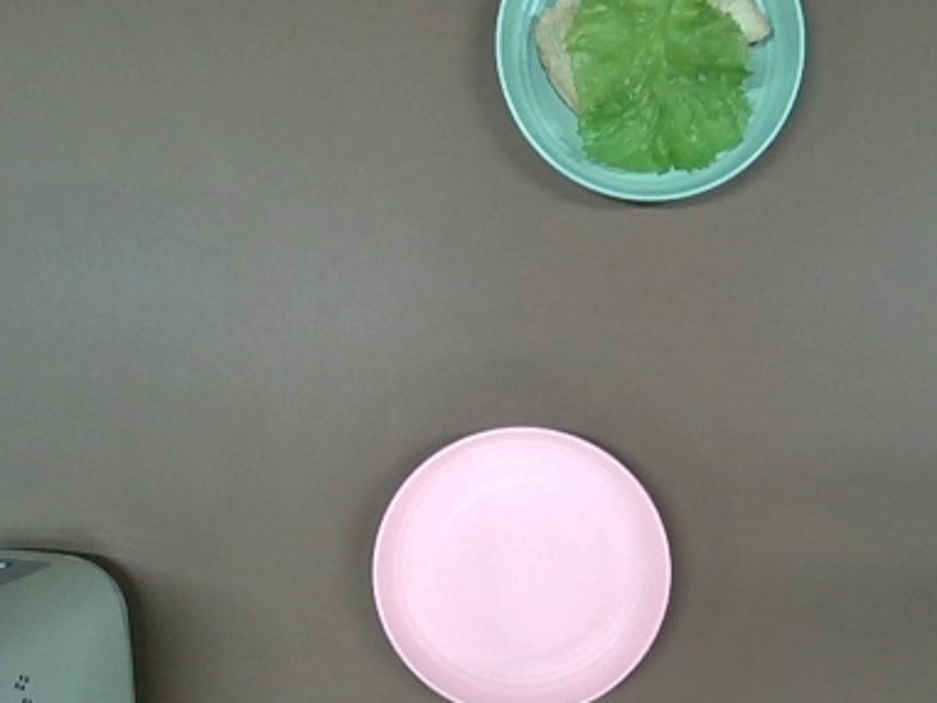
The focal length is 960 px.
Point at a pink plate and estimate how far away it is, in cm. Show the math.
Location: (520, 546)
Edge pixels: (375, 572), (670, 572)
Span in the image = 670 - 375 = 295 px
Physical span ~ 19.9 cm
Depth = focal length * physical span / span in the image = 960 * 19.9 / 295 = 64.8 cm
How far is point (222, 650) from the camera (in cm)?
66.4
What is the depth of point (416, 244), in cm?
64.1
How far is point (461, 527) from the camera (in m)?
0.653
